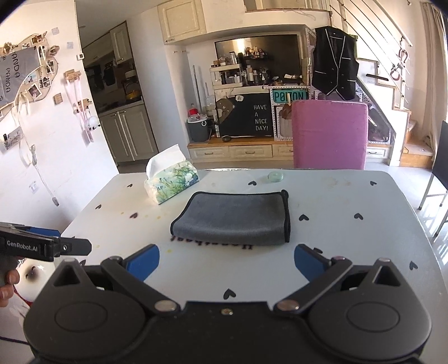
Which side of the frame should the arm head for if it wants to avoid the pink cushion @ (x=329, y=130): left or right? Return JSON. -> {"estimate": "left"}
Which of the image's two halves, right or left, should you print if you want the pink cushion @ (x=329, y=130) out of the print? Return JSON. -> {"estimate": "left"}
